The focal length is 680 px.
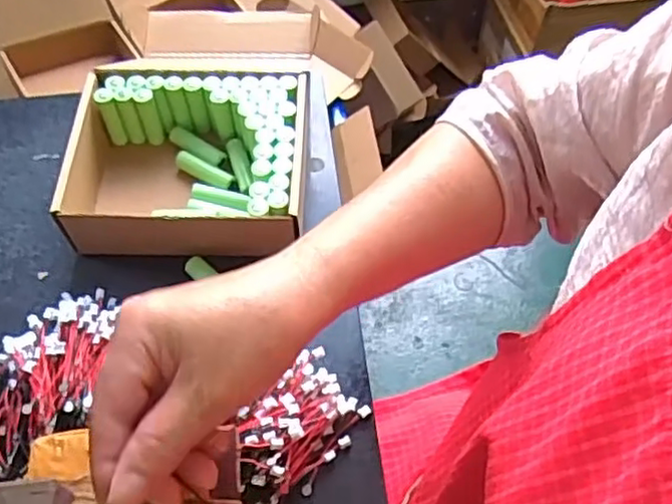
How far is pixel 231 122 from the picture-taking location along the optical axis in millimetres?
525

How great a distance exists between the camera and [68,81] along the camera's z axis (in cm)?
101.4

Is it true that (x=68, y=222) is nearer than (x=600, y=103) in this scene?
No

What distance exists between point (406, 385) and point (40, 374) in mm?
920

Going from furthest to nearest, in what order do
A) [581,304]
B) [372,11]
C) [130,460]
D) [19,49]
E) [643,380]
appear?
1. [372,11]
2. [19,49]
3. [581,304]
4. [130,460]
5. [643,380]

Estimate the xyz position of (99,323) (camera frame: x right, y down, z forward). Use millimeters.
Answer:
(-154, 47, 443)

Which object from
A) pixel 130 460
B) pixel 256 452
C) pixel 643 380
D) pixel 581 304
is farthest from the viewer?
pixel 256 452

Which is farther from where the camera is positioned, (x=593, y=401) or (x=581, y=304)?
(x=581, y=304)

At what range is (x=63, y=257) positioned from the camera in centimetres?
49.3

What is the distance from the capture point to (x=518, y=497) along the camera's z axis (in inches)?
10.47

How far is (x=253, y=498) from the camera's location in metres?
0.385

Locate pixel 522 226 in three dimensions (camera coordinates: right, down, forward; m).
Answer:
(0.107, -0.015, 0.391)

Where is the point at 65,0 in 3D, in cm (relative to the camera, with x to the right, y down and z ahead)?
(-41.6, -38.7, 104.6)

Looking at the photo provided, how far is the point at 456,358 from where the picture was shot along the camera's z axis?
1.267m

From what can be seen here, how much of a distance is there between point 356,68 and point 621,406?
0.892m

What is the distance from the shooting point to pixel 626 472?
0.228 meters

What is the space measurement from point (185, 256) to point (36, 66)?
0.670m

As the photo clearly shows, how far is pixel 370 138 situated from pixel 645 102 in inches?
28.08

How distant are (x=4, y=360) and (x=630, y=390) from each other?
37.2 cm

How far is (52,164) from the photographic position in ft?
1.781

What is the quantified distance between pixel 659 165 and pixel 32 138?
477mm

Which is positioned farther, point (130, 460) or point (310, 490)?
point (310, 490)

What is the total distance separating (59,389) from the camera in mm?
422
